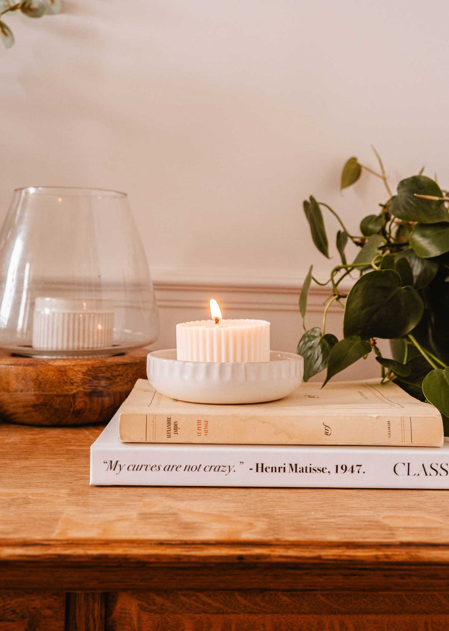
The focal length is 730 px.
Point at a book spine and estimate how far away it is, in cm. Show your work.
Position in the image: (283, 430)
Opposite edges: (119, 427), (442, 430)
Apparent span = √((442 − 119)² + (430 − 427)²) = 323 px
Actual span ≈ 20.6 cm
Distance = focal length × actual span / apparent span = 730 × 20.6 / 323 = 46.6 cm
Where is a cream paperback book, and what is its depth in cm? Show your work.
Position in the image: (287, 417)
Opposite edges: (121, 419), (439, 417)
Apparent span = √((439 − 121)² + (419 − 417)²) = 318 px
Actual span ≈ 20.3 cm
Distance = focal length × actual span / apparent span = 730 × 20.3 / 318 = 46.6 cm
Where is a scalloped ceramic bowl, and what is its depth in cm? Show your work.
Position in the image: (225, 378)
Opposite edges: (148, 376), (301, 378)
Apparent span = √((301 − 148)² + (378 − 376)²) = 153 px
Actual span ≈ 10.3 cm
Distance = focal length × actual span / apparent span = 730 × 10.3 / 153 = 49.1 cm
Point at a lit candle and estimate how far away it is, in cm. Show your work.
Position in the image: (223, 339)
Opposite edges: (176, 339), (269, 340)
Apparent span = √((269 − 176)² + (340 − 339)²) = 93 px
Actual span ≈ 6.5 cm
Distance = focal length × actual span / apparent span = 730 × 6.5 / 93 = 51.0 cm
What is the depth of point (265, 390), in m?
0.490
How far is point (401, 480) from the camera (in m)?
0.464
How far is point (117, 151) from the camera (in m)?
0.779
